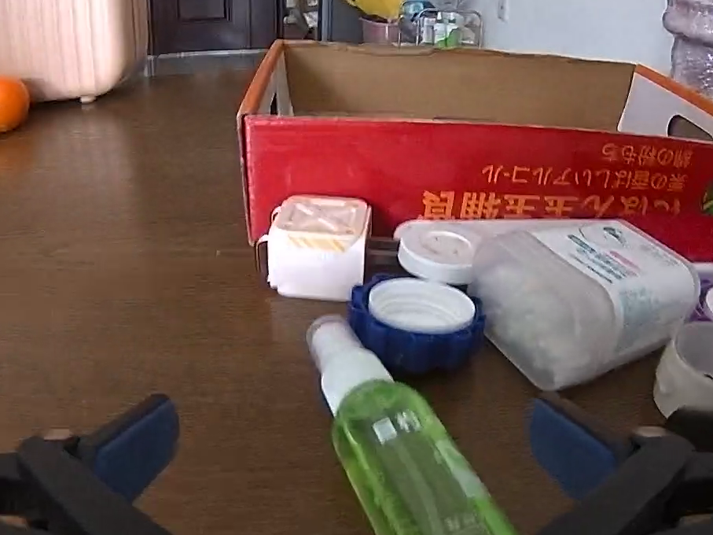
<question>Would taping a card over the right half of the image leave the red box located at [516, 172] mostly uncovered?</question>
<answer>no</answer>
<question>If the true camera distance of the round white lid were mistakenly recorded as the distance of the green bottle located at [406, 463], would the recorded value for the green bottle located at [406, 463] be too high or too low?</question>
<answer>too high</answer>
